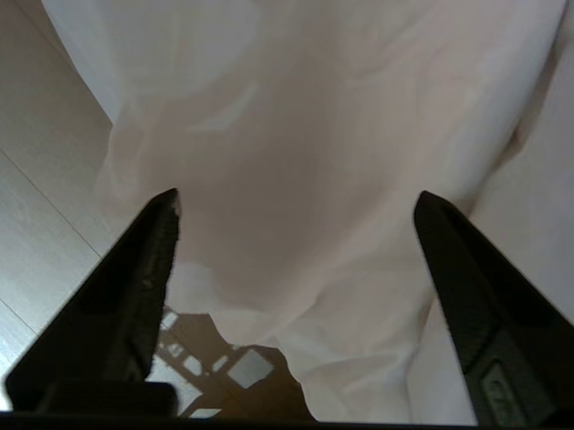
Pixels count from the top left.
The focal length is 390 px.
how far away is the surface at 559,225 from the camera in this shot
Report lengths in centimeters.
16.5
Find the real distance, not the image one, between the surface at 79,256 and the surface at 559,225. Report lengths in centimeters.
80.7
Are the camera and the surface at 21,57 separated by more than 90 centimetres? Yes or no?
No.
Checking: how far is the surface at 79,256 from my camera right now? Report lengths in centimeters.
76.3
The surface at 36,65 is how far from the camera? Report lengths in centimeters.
67.7
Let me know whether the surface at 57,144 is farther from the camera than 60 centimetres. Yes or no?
Yes.
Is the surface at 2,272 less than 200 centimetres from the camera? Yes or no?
Yes.
